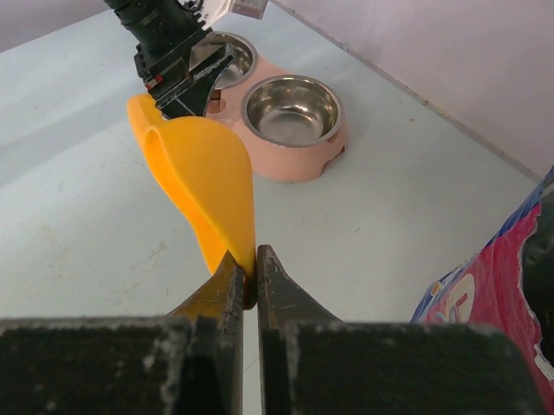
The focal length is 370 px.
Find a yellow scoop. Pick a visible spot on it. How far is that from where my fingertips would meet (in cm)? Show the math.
Where the fingertips would meet: pixel (250, 253), depth ~ 14.9 cm
Yellow scoop: pixel (196, 156), depth ~ 15.6 cm
Forward = object depth - fingertip depth = 15.6 - 14.9 = 0.7 cm
Right of the fingertips ~ -2.2 cm
Down from the fingertips ~ -4.0 cm
Distance = sqrt(forward**2 + right**2 + down**2) = sqrt(0.7**2 + (-2.2)**2 + (-4.0)**2) = 4.6 cm
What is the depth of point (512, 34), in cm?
44.3
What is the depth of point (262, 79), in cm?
52.4
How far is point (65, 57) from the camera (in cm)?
63.4
